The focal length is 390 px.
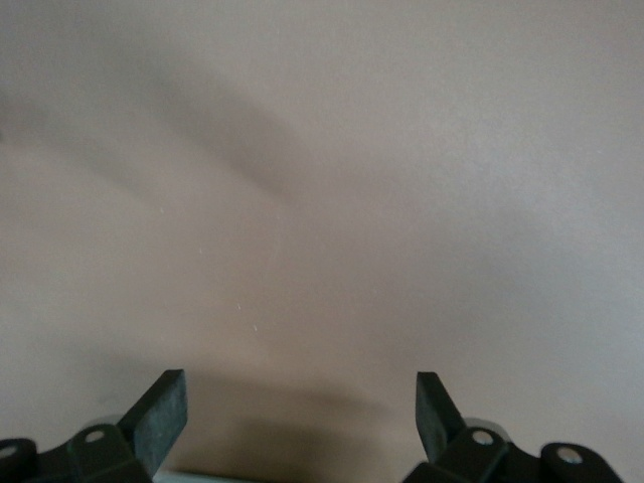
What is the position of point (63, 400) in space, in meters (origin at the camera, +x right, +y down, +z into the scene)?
(-0.257, 0.152, 0.380)

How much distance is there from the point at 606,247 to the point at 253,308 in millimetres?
297

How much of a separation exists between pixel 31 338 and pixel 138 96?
0.24 metres

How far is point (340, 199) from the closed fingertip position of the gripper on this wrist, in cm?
16.2

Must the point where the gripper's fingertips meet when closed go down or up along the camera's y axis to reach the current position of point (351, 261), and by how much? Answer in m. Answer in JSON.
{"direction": "up", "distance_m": 0.050}

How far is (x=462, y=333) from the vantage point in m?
0.35

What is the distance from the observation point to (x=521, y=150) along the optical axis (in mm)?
279

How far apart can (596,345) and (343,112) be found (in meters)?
0.32

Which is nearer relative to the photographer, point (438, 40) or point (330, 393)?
point (438, 40)

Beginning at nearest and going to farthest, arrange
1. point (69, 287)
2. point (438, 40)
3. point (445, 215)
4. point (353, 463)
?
point (438, 40), point (445, 215), point (69, 287), point (353, 463)

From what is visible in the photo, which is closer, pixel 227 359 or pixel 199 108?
pixel 199 108

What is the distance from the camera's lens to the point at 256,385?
14.79 inches

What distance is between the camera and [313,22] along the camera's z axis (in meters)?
0.24

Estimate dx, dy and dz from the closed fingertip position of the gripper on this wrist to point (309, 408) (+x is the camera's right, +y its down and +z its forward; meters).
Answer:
(-0.005, 0.101, 0.226)

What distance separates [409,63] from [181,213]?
19.3cm

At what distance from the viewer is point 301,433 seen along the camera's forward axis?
1.333 ft

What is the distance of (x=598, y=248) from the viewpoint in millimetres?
315

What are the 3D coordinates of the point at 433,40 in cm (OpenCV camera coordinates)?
(6.9, -13.1, 24.6)

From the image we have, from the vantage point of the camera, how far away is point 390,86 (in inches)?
10.15

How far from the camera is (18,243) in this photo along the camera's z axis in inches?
11.96

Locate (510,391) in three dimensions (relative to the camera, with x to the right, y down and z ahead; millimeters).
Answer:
(185, 146, 386)

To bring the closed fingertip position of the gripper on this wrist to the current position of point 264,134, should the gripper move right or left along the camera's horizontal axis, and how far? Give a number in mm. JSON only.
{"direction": "left", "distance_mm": 32}

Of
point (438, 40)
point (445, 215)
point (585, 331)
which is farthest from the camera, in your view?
point (585, 331)

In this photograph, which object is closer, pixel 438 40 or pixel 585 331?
pixel 438 40

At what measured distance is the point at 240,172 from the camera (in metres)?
0.28

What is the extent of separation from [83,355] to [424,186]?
13.22 inches

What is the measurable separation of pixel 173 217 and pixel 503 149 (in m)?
0.25
